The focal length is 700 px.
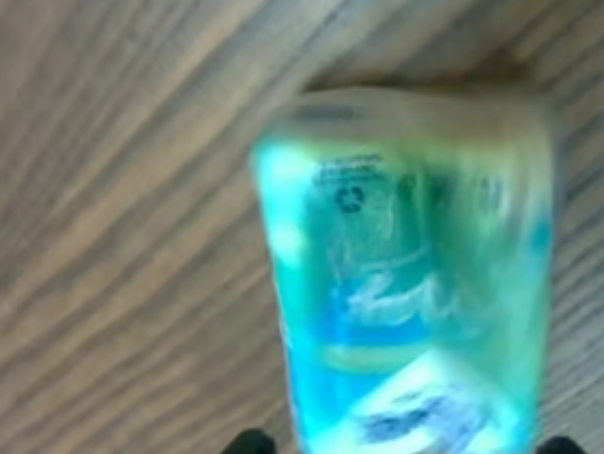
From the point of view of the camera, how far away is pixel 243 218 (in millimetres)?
161

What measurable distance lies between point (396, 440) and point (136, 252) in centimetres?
7.9

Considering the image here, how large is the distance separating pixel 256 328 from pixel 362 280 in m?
0.06

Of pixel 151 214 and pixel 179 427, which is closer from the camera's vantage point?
pixel 151 214

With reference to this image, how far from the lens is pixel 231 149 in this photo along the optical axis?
6.06 inches

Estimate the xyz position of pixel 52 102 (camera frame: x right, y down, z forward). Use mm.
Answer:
(-52, -27, 160)

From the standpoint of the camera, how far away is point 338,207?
0.365 ft

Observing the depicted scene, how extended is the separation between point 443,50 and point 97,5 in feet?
0.23

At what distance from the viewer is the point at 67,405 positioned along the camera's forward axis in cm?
20.3

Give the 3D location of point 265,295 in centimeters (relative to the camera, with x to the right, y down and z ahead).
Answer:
(-0.8, 1.6, 17.0)

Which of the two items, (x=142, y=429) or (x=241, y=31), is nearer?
(x=241, y=31)

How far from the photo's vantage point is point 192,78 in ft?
0.49

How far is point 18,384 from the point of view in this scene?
0.668ft

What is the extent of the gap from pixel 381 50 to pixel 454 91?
0.64 inches

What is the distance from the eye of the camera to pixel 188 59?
0.483ft

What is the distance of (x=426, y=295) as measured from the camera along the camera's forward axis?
0.12m

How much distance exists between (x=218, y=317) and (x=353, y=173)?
7.9cm

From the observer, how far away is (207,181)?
0.16 m

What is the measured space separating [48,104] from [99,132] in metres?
0.01

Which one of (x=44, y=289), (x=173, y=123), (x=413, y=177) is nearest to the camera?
(x=413, y=177)

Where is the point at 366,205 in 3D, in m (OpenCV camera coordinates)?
(0.010, -0.003, 0.110)

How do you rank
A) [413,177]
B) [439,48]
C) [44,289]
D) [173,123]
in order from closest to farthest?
[413,177], [439,48], [173,123], [44,289]

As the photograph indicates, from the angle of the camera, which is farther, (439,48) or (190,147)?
(190,147)
